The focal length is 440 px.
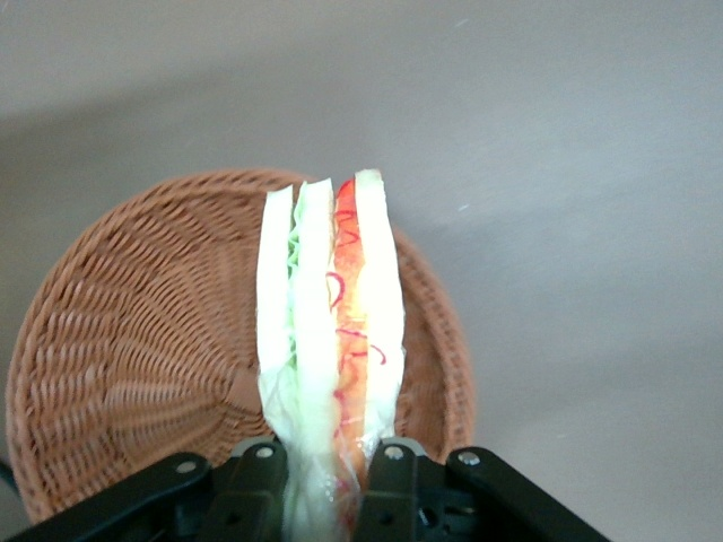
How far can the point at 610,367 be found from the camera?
12.37 inches

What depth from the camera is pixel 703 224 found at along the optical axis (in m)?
0.316

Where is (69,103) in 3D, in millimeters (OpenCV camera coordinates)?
(-229, -135, 337)

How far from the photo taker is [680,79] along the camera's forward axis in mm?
321

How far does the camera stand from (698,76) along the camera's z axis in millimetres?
321

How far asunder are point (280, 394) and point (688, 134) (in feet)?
1.155

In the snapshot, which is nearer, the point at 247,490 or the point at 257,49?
the point at 247,490

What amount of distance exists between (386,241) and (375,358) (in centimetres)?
4.2

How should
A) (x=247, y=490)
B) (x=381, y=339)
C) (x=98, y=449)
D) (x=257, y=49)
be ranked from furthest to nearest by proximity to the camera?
(x=257, y=49), (x=98, y=449), (x=381, y=339), (x=247, y=490)

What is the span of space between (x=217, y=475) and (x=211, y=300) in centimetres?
21.7

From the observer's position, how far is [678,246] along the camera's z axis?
0.316m

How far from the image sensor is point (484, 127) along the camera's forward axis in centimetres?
32.5

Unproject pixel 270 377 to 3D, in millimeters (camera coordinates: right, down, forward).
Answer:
(-29, 31, 134)

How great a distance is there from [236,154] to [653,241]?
1.032 ft

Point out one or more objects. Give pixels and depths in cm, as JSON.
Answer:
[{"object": "sandwich", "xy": [330, 328], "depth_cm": 13.5}, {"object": "basket", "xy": [136, 351], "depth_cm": 31.3}]

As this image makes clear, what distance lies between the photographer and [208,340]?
0.309 metres

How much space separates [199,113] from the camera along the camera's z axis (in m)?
0.333

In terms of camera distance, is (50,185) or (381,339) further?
(50,185)
